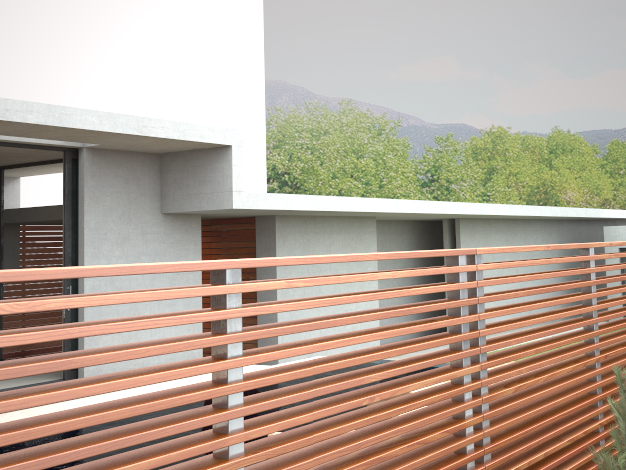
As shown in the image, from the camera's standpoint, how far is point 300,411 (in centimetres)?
353

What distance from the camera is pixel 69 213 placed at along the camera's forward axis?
41.6 feet

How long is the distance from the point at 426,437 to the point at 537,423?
131 centimetres

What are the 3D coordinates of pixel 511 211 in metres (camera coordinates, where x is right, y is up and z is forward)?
(4.63, 0.56, 20.39)

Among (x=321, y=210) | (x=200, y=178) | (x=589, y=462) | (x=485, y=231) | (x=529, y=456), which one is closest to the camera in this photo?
(x=529, y=456)

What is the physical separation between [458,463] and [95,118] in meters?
7.78

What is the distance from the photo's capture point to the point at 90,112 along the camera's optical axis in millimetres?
10853

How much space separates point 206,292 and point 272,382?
1.58ft

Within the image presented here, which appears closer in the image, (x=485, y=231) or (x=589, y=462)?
(x=589, y=462)

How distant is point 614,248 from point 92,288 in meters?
17.1

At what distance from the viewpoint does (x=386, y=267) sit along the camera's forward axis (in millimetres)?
21535

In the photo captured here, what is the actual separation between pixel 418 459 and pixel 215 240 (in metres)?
13.3

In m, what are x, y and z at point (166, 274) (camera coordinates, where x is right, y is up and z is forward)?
(-2.25, -0.60, 13.83)

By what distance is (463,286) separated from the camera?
4.51 metres

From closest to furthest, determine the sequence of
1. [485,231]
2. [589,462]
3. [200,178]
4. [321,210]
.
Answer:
[589,462], [200,178], [321,210], [485,231]

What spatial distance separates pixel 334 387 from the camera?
3.61 meters

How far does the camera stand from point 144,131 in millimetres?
11536

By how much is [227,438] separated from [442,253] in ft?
5.46

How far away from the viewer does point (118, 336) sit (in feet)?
42.9

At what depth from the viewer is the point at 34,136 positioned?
1136cm

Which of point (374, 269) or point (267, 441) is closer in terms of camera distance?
point (267, 441)

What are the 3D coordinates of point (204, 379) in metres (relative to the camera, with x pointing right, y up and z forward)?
(-1.48, -1.96, 12.37)

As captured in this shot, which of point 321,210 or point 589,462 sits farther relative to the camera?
point 321,210
